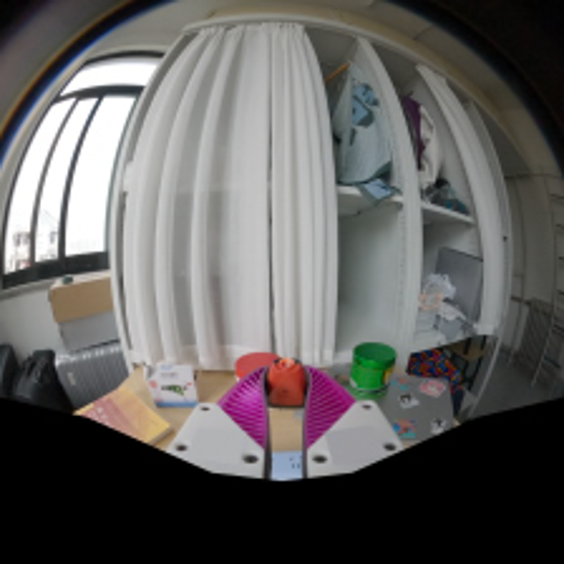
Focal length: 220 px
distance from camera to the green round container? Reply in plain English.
Maybe 0.36 m.
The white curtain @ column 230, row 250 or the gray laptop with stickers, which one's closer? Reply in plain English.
Should be the gray laptop with stickers.
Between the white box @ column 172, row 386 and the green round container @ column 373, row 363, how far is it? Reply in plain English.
Best guess: 0.38 m.
